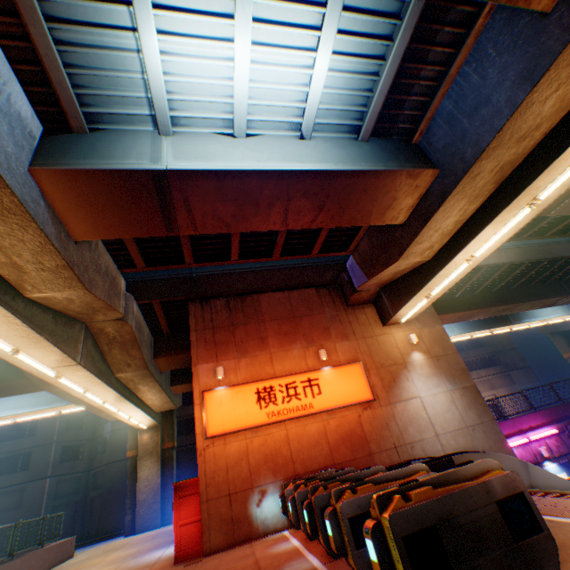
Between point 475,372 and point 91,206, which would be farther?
point 475,372

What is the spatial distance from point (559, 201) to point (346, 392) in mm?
10970

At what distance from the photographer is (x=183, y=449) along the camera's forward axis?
30734mm

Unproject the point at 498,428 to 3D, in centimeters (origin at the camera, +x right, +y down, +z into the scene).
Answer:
(903, 609, 1207)

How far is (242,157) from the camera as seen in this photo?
6.86 meters

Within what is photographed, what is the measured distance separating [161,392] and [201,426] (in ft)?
26.4

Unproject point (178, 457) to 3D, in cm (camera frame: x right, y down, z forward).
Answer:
(-1138, 1843, 3048)

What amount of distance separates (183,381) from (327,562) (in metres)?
16.0

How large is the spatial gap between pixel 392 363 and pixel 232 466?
7844mm

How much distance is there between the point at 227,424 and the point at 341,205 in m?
8.52

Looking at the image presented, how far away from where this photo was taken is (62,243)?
654cm

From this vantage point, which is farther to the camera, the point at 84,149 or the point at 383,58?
the point at 383,58

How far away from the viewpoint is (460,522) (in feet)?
11.0

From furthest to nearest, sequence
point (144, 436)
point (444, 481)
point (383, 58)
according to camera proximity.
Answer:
point (144, 436) → point (383, 58) → point (444, 481)

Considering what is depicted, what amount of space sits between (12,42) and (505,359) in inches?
2241

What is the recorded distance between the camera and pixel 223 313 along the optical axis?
12.9m

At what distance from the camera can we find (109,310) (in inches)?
382

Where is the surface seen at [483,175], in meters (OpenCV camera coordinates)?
(5.14, -2.83, 7.39)

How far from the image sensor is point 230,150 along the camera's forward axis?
6.94 meters

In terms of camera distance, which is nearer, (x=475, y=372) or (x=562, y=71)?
(x=562, y=71)

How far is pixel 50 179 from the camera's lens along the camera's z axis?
19.1ft

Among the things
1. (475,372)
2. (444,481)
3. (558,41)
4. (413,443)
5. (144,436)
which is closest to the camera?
(444,481)

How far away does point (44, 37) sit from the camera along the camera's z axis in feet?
16.3
